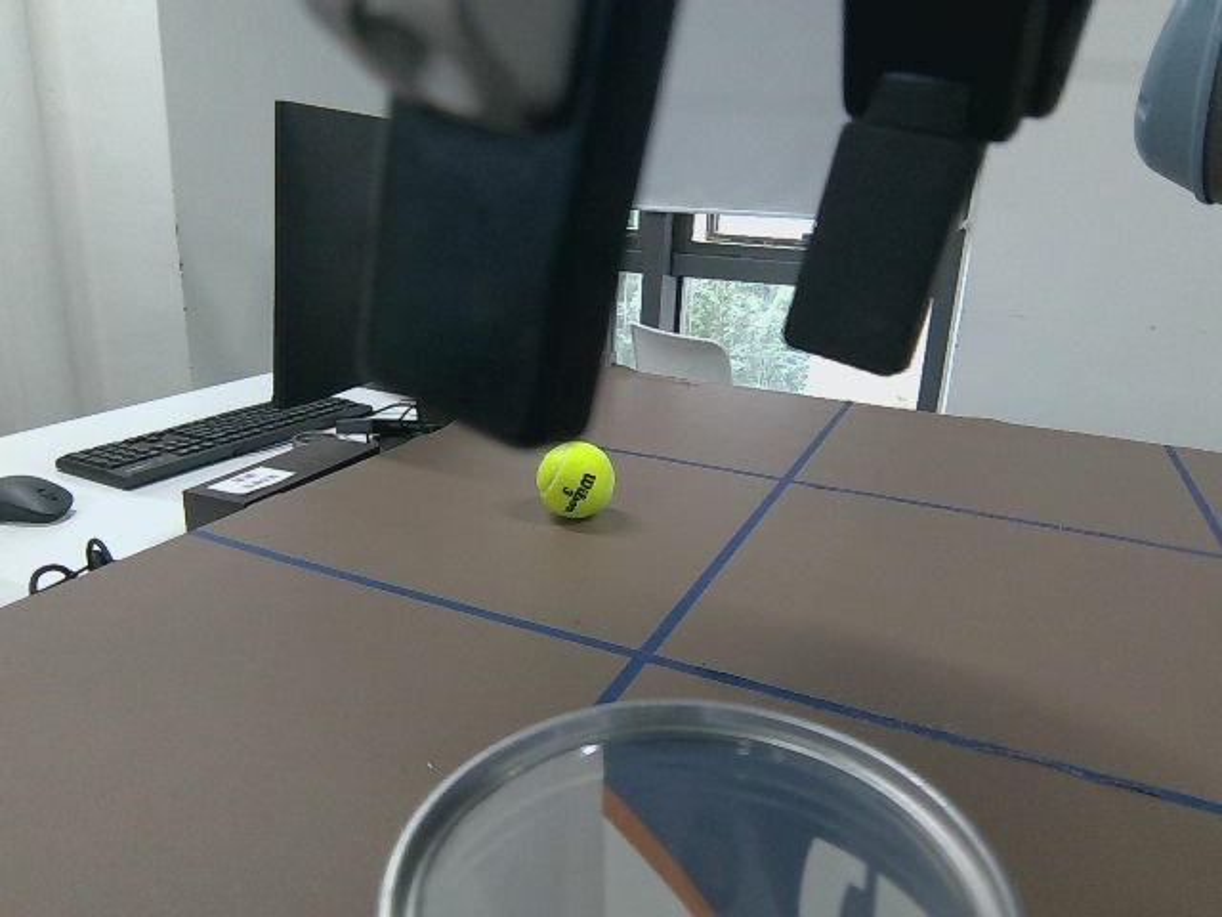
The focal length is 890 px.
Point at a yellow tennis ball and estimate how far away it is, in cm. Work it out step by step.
Position in the image: (575, 476)
Endpoints: (537, 480), (613, 480)
Apparent size = 613 - 537 = 76 px
True size ≈ 6.6 cm
Depth = focal length * true size / apparent size = 890 * 6.6 / 76 = 77.3 cm
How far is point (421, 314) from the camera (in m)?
0.080
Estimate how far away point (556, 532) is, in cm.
75.8
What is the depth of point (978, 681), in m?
0.561
